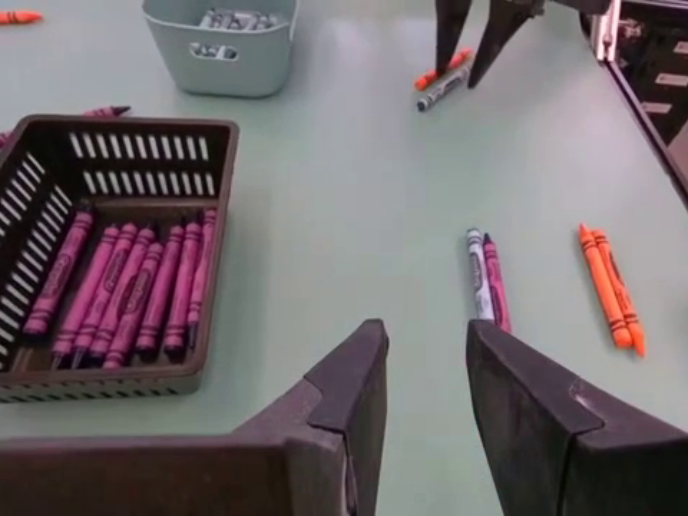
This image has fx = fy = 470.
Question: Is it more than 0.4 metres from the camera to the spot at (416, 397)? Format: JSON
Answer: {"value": false}

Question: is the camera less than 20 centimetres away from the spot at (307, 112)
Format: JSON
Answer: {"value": false}

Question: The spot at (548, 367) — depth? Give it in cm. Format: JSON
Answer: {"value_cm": 7.6}

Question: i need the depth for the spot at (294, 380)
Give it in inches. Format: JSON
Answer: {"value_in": 9.4}

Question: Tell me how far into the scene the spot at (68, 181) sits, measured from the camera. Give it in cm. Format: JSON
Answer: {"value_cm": 27.8}

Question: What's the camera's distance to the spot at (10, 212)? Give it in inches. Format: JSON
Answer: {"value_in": 9.3}

